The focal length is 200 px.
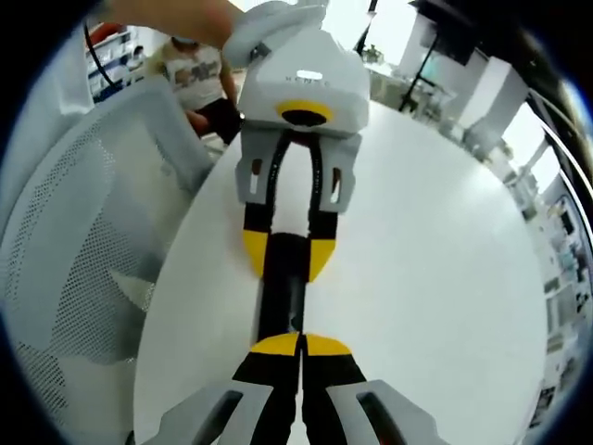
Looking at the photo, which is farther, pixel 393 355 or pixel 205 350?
pixel 393 355

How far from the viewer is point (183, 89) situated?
62.3 cm

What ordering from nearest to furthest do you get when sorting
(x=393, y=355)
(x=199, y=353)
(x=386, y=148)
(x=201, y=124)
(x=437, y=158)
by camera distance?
(x=199, y=353) → (x=393, y=355) → (x=386, y=148) → (x=437, y=158) → (x=201, y=124)

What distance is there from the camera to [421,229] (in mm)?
246

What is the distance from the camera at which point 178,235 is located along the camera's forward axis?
0.607 ft

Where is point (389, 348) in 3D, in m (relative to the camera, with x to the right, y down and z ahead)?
(0.092, 0.114, 0.162)

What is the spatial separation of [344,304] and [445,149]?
594 mm

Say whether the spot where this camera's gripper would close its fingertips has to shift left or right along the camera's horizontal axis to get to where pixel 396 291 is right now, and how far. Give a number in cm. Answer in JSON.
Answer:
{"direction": "right", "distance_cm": 9.6}

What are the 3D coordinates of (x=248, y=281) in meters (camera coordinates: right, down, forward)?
(-0.047, 0.042, 0.176)

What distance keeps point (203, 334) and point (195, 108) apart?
1.102 meters

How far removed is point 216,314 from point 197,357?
0.046 m

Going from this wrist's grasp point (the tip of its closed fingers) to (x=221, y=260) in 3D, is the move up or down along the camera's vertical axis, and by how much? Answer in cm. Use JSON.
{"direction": "up", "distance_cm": 3.2}

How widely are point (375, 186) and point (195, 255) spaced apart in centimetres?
25.5

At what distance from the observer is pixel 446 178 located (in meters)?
0.344

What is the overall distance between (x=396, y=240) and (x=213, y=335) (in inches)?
9.06

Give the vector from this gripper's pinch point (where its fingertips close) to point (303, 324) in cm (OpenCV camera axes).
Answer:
(-0.8, 2.3, 3.8)

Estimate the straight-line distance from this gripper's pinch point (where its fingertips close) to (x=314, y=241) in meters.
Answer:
0.060

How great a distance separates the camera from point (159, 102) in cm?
14.3

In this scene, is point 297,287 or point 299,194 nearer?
point 297,287

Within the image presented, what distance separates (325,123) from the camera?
0.312ft

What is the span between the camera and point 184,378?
11.9 centimetres

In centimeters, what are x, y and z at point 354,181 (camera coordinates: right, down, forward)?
(4.2, -4.3, 14.2)

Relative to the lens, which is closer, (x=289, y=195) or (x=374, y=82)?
(x=289, y=195)

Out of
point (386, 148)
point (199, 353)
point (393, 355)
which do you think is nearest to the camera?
point (199, 353)

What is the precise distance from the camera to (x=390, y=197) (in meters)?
0.266

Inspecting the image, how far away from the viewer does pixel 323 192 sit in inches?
5.73

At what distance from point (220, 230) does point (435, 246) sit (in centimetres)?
28.5
